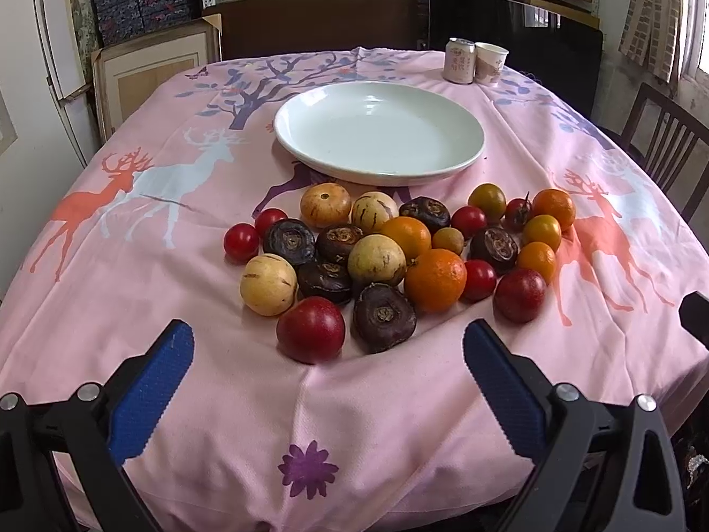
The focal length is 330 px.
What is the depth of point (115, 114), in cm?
121.8
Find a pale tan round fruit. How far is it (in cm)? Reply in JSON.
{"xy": [268, 283], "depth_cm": 20.3}
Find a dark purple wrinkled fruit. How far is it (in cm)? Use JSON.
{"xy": [494, 247], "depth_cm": 23.8}
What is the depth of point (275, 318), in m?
0.220
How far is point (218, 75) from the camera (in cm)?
64.9
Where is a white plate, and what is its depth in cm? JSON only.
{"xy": [372, 134], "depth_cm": 40.4}
